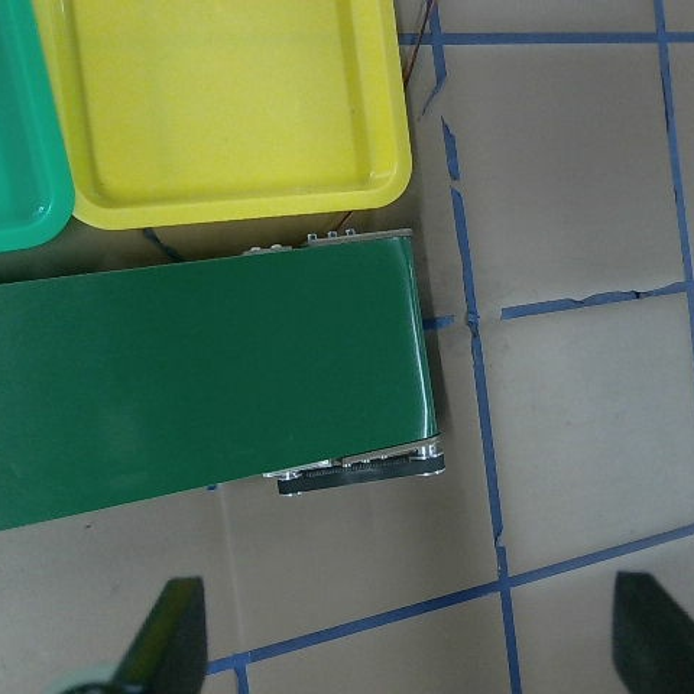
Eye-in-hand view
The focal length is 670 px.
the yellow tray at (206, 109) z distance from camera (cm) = 51
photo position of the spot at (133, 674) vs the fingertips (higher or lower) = lower
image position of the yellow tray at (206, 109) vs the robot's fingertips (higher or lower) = higher
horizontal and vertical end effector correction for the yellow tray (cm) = left 13; up 21
